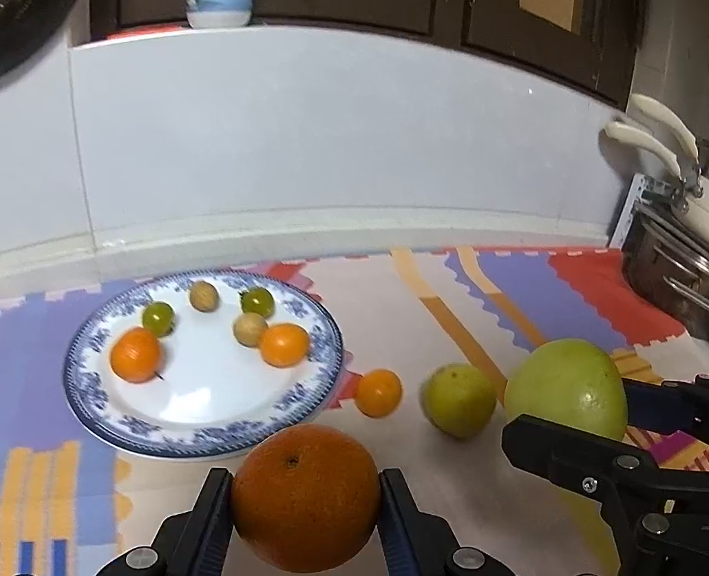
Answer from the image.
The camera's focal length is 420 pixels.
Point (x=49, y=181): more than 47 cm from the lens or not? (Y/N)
N
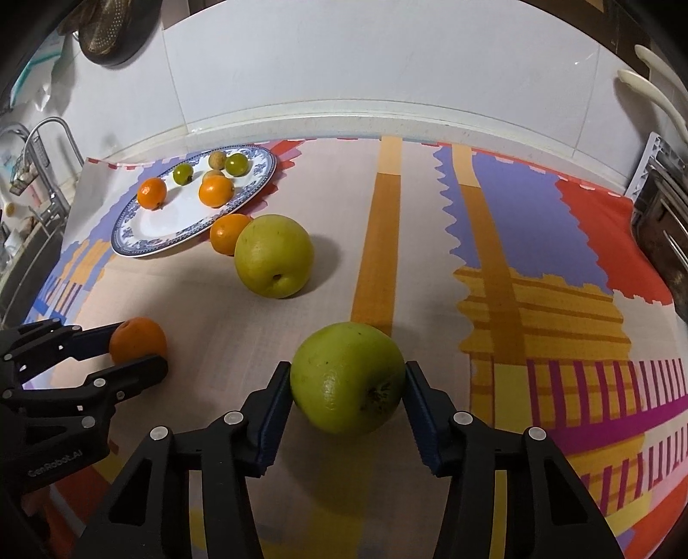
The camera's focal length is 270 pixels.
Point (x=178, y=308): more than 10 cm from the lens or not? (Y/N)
Y
